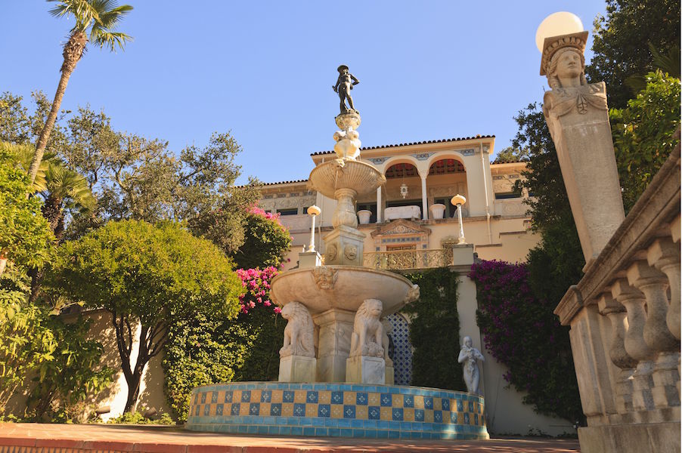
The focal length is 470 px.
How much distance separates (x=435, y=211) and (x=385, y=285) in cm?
1835

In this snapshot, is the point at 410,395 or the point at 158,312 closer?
the point at 410,395

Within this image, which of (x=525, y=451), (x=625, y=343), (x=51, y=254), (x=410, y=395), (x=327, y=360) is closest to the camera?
(x=625, y=343)

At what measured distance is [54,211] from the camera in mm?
15344

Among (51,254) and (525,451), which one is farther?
(51,254)

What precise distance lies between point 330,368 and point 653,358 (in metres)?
6.00

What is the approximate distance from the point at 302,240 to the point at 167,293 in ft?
46.0

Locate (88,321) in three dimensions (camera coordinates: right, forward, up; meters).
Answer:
(-6.86, 12.71, -2.58)

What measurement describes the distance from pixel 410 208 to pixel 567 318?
22.5 metres

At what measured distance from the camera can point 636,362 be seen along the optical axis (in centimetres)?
241

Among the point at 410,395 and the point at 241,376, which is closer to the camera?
the point at 410,395

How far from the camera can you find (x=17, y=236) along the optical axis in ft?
33.7

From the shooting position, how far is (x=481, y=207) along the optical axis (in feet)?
81.7

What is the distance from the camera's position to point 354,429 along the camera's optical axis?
6043 mm

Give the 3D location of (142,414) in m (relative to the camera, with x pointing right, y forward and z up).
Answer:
(-6.08, 14.36, -5.78)

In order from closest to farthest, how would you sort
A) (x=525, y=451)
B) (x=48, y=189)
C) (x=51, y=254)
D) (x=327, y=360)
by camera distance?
(x=525, y=451), (x=327, y=360), (x=51, y=254), (x=48, y=189)

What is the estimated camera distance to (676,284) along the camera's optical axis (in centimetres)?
187

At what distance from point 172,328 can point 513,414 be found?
1082 cm

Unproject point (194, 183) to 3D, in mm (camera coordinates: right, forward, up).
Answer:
(-5940, 19016, 1734)

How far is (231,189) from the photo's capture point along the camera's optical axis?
1953 cm

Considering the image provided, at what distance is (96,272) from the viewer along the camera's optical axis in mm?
12102

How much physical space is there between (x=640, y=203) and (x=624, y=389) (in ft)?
3.93

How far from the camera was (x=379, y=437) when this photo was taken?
19.7ft
